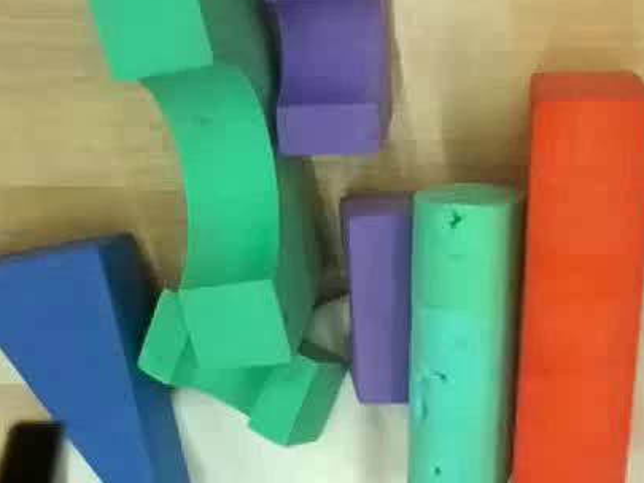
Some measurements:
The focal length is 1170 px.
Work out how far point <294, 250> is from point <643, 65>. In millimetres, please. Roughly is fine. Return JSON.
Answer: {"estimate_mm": 140}
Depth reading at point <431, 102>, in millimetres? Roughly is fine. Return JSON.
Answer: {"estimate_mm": 458}
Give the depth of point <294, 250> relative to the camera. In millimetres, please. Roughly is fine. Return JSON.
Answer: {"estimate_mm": 448}
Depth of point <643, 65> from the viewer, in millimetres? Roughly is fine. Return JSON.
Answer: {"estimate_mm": 441}
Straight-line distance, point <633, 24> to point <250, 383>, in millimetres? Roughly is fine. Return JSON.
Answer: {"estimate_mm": 194}
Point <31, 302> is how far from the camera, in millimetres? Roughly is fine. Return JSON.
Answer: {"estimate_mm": 478}
